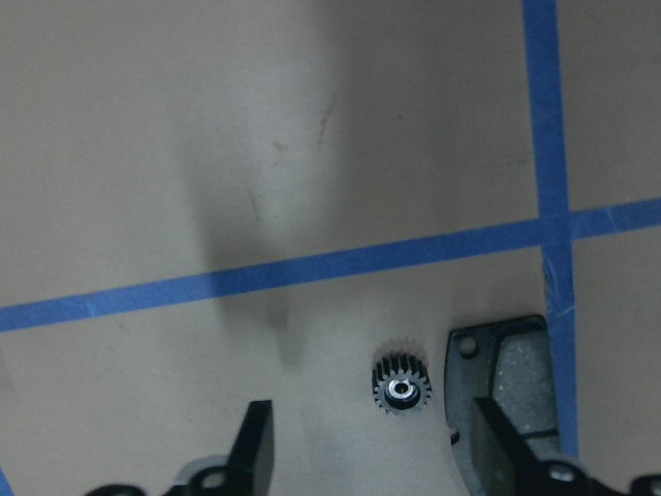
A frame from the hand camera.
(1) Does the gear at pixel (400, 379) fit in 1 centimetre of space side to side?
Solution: no
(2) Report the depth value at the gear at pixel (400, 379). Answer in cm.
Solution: 17.7 centimetres
